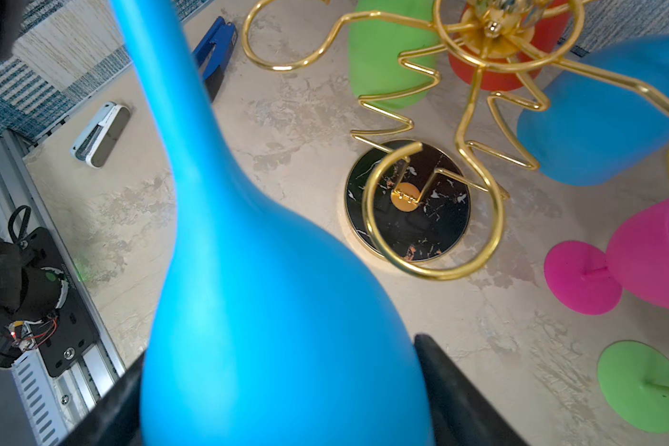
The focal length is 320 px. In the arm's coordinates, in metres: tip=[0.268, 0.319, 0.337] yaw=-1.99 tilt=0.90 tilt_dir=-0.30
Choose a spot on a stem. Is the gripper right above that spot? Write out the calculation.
Stem: pixel (146, 41)
Spot straight below the gripper: (329, 336)
Gap right in the image ~ -0.013 m
Gap up in the image ~ 0.050 m
Image right, in the arm's axes = (cos(yaw), sin(yaw)) = (cos(-1.99), sin(-1.99)) = (-0.407, -0.913)
Image up, in the arm's axes = (-sin(yaw), cos(yaw)) = (0.913, -0.407)
Move = gap right * image right + gap up * image up = -0.013 * (-0.407, -0.913) + 0.050 * (0.913, -0.407) = (0.051, -0.008) m
Target = tip + move = (0.268, 0.319) + (0.051, -0.008) = (0.319, 0.311) m
Distance to move = sqrt(0.051**2 + (-0.008)**2) = 0.052 m
Lined up (within 0.02 m)? 0.052 >= 0.02, so no
